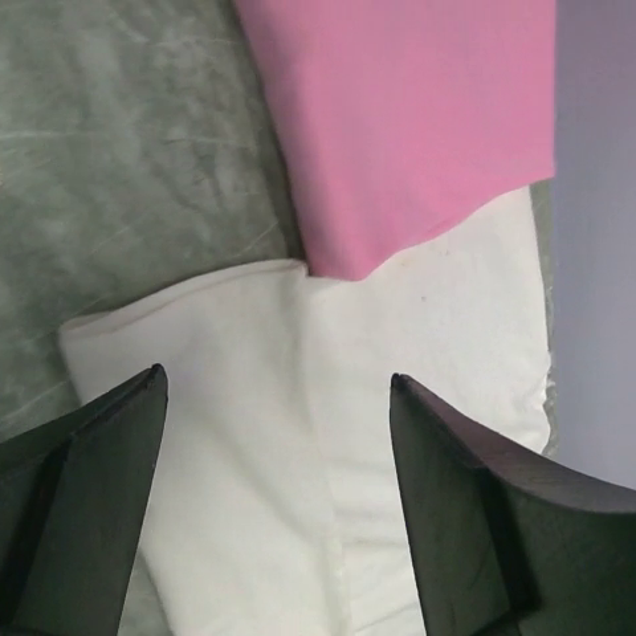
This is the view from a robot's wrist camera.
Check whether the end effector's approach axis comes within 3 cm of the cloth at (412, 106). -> no
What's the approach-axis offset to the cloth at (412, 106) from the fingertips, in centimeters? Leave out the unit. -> 16.2
